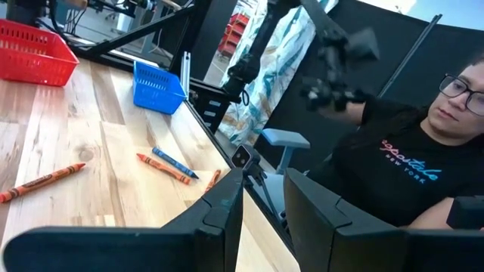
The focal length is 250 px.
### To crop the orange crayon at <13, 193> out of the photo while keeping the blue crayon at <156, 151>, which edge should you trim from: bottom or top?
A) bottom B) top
A) bottom

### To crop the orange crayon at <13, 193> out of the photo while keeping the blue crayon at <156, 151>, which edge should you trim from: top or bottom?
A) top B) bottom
B) bottom

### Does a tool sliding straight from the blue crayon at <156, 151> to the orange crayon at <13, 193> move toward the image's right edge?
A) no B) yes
A) no

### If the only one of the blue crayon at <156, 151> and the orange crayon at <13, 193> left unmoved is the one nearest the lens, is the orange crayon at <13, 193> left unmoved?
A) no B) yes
B) yes

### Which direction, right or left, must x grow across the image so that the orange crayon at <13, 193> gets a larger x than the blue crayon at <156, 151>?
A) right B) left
B) left

